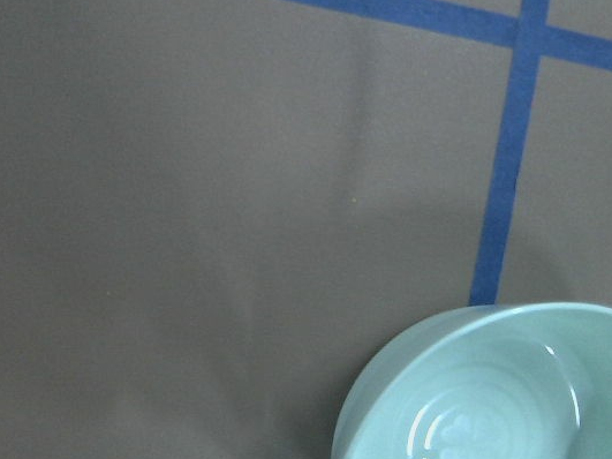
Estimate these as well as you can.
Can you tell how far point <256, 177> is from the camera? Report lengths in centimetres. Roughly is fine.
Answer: 17 centimetres.
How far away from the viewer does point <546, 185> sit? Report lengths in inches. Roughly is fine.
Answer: 7 inches.
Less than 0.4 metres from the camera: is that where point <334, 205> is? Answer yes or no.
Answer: Yes.
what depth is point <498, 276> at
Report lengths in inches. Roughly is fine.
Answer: 7 inches.
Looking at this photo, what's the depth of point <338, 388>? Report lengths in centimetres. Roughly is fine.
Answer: 18 centimetres.
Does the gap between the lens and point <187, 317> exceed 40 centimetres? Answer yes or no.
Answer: No.
